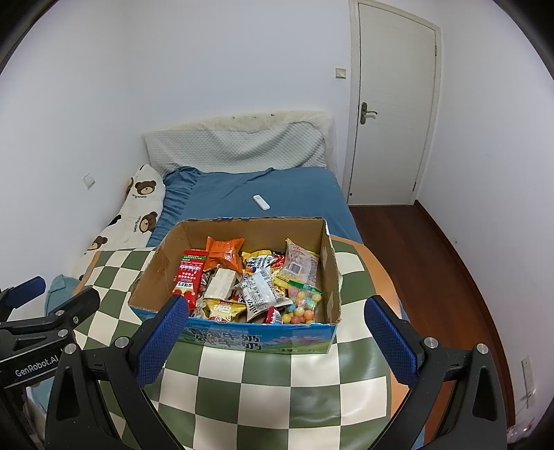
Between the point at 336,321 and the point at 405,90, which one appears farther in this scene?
the point at 405,90

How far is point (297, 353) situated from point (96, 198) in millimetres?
1457

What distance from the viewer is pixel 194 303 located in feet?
1.309

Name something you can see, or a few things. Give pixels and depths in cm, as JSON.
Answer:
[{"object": "white remote", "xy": [261, 201], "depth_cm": 138.5}, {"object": "white door", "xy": [395, 104], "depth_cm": 141.6}]

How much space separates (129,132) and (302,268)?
177.2cm

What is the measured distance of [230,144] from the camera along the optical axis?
159.0 centimetres

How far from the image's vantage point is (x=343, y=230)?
1144mm

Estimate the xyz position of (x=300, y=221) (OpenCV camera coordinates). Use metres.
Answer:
(0.050, -0.030, 0.478)

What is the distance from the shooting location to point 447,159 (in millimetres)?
1440

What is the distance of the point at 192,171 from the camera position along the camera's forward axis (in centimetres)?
166.5

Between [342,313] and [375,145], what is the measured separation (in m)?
1.829

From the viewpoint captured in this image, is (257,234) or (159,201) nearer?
(257,234)

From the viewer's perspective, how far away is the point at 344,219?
1.218 metres

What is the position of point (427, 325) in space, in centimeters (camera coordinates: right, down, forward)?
(101.3, 61.5, 109.6)

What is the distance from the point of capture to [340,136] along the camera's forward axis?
5.467ft

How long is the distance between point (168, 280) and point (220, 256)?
13.0 centimetres

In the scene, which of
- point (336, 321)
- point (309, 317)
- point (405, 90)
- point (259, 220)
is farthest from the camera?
point (405, 90)

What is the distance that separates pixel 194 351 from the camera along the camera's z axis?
0.339 m
